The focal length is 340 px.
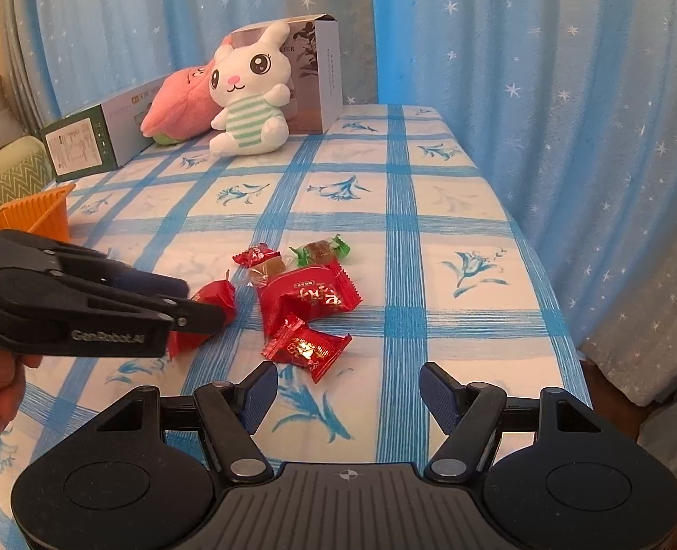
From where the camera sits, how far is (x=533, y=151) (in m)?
0.561

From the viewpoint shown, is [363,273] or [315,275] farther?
[363,273]

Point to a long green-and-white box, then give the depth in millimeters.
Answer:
(88, 143), 456 millimeters

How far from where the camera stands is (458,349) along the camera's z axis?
203mm

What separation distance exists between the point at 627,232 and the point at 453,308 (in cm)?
71.3

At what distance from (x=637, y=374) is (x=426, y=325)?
1096 millimetres

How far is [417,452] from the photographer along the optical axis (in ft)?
0.515

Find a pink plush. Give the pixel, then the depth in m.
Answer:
[179, 107], 0.471 m

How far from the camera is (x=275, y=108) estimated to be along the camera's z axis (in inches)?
15.94

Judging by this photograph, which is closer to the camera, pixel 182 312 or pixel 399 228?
pixel 182 312

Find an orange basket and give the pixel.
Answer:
(37, 212)

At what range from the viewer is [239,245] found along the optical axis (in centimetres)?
29.5

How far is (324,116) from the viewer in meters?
0.484

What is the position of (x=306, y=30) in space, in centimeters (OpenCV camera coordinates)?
(-4.6, -34.0, 38.5)

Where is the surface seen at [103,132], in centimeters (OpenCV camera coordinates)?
(-39.8, -24.4, 44.3)

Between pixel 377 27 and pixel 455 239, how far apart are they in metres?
0.524

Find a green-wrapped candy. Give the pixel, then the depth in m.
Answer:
(321,249), 0.267 m

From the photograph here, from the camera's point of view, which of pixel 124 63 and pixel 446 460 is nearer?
pixel 446 460

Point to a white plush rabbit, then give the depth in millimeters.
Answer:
(248,102), 392 millimeters

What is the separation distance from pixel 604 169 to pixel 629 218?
149 mm

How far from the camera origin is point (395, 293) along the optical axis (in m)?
0.242

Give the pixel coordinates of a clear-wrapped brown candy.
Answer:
[266,267]

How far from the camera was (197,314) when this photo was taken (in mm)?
183
